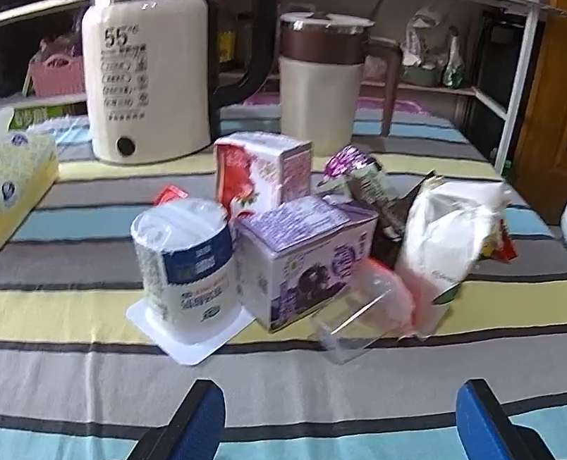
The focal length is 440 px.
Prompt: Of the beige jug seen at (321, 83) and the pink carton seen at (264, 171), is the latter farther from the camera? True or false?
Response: False

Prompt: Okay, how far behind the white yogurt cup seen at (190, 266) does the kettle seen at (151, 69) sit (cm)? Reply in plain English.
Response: It's 17.4 cm farther away.

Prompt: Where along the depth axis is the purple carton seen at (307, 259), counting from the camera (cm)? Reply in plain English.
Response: Its depth is about 21.6 cm.

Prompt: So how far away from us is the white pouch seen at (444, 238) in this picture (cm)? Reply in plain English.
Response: Approximately 19.6 cm.

